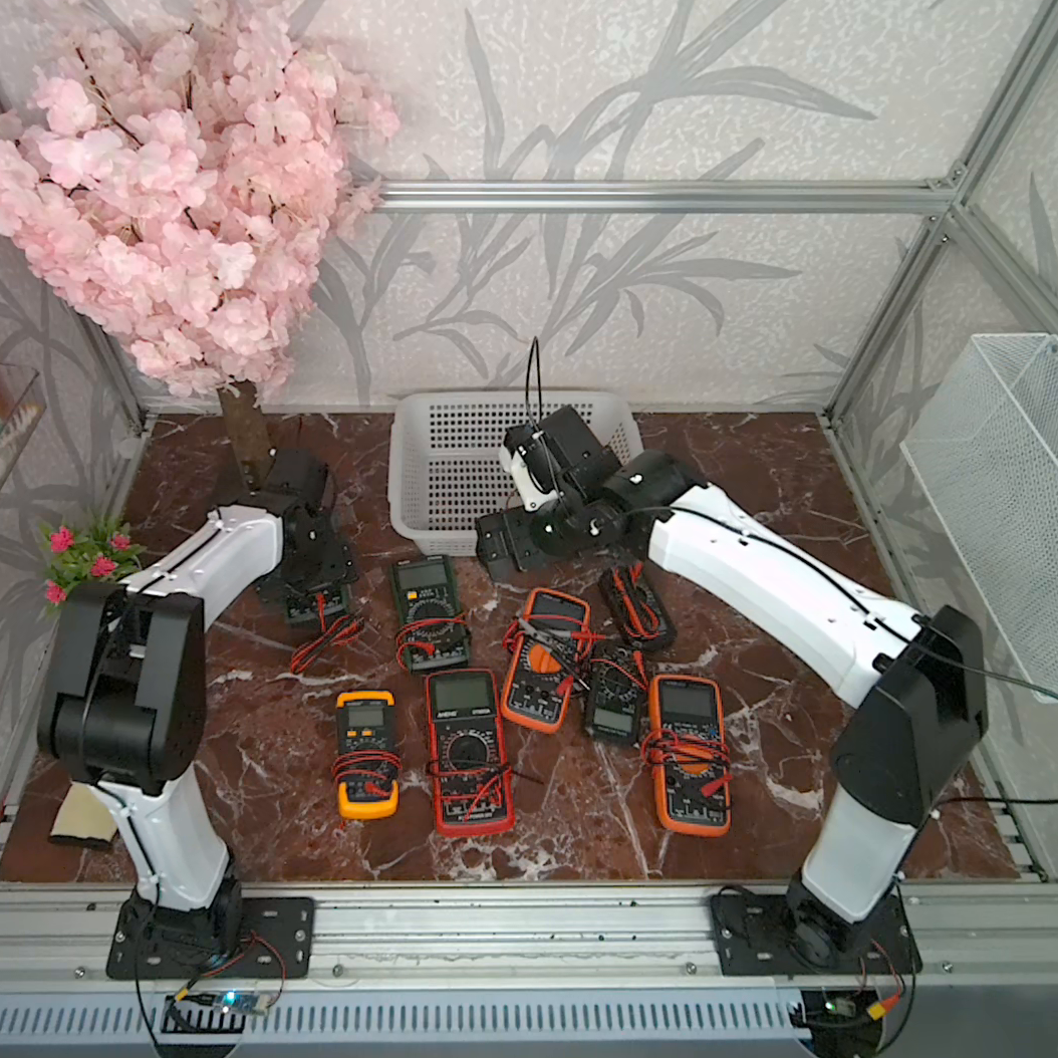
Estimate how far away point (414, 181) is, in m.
0.967
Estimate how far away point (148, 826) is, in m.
0.551
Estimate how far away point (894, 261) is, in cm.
106.0
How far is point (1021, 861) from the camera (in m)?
0.817
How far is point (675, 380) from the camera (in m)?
1.247
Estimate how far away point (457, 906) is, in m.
0.784
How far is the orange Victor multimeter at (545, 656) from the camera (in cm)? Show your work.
Edge pixels: (527, 725), (563, 588)
Real span ≈ 17.8 cm
Span in the image = √((563 − 527)² + (725 − 588)²) = 142 px
Focal length ≈ 740 px
Depth = focal length × real span / span in the image = 740 × 17.8 / 142 = 92.8 cm
